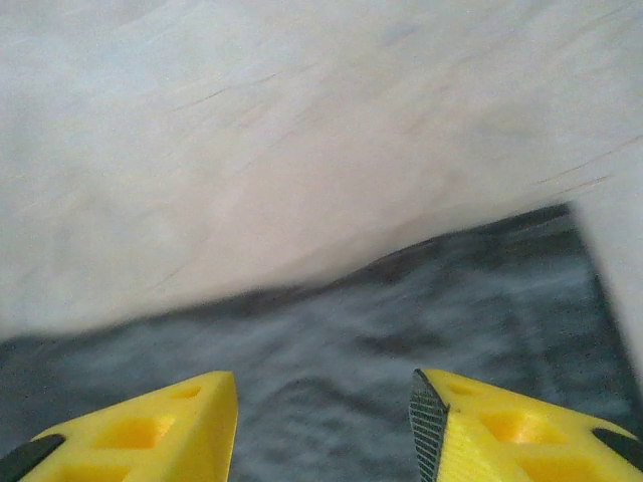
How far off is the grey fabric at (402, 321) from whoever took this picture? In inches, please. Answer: The depth is 6.4 in.
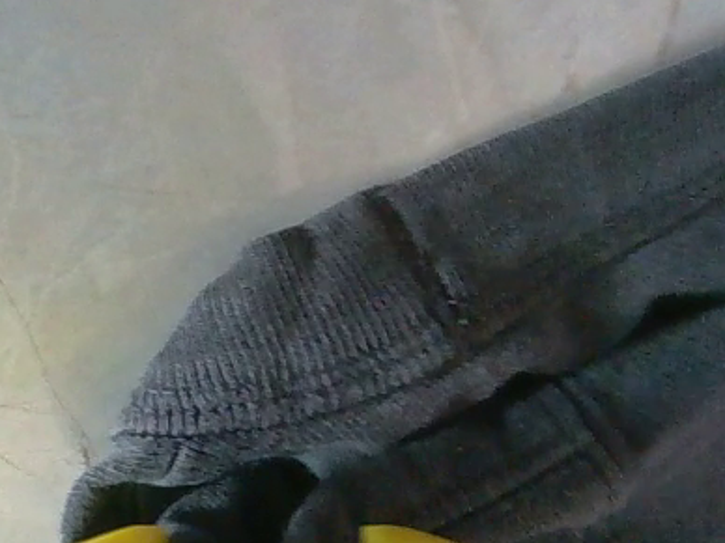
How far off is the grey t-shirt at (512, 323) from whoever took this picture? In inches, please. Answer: The depth is 3.8 in.
